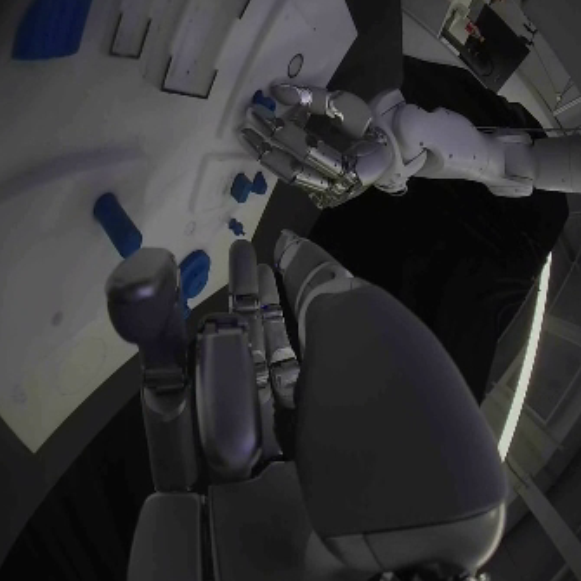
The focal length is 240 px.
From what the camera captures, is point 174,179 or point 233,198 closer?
point 174,179

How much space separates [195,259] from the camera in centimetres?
28.3

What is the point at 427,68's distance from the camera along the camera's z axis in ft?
3.12

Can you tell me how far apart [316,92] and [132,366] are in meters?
0.36

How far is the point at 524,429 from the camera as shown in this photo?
1308 millimetres

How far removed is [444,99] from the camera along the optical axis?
0.95 m

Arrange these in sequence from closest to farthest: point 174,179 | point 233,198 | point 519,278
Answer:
point 174,179 → point 233,198 → point 519,278

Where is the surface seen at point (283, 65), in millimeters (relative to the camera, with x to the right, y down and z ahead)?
(-13, -176, 192)

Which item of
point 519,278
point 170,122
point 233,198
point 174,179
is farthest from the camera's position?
point 519,278

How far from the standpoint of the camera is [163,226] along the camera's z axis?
21.1 centimetres

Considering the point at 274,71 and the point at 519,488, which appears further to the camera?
the point at 519,488

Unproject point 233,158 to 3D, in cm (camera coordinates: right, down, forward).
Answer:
(-6.3, -11.3, 23.6)

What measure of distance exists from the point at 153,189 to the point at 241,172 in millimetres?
115

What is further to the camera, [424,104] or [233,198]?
[424,104]

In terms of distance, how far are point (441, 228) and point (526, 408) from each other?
6.534 feet

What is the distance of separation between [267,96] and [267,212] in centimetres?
22.2

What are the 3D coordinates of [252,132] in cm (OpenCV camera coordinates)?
(-4.0, -12.2, 20.9)

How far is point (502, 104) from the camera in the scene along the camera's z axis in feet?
2.79

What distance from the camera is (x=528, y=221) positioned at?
2.860ft

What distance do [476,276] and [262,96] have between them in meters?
1.31

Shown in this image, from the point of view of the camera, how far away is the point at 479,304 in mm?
1025

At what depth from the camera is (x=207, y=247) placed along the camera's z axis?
1.013 feet

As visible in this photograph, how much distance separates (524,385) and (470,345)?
3.099 ft
